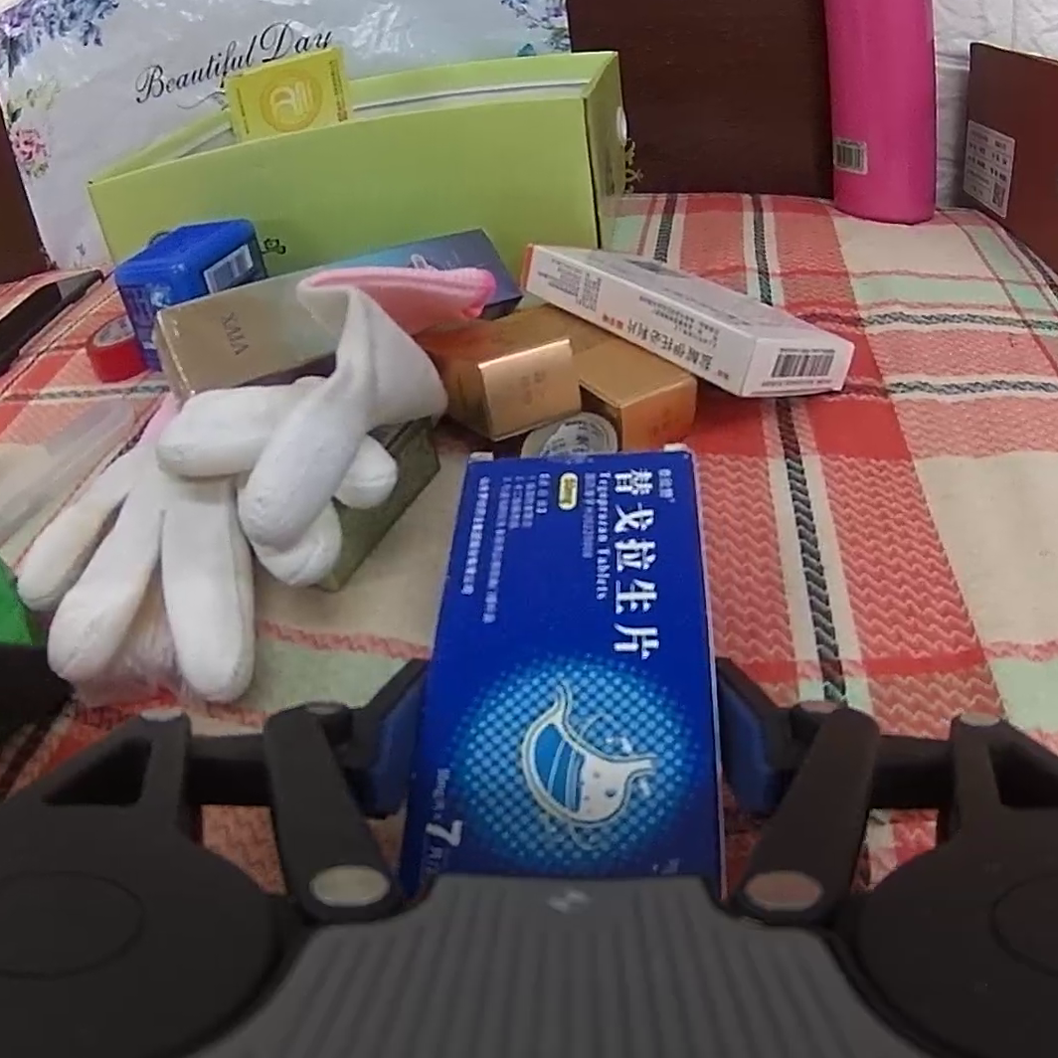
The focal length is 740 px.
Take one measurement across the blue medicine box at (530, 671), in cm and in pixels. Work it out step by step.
Physical span: about 5.0 cm
Edges: (428, 672), (713, 670)
Span in pixels = sqrt((713 - 428)^2 + (672 - 670)^2) = 285 px
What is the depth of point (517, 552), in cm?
14.7
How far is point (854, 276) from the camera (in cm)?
32.1
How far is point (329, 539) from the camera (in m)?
0.164
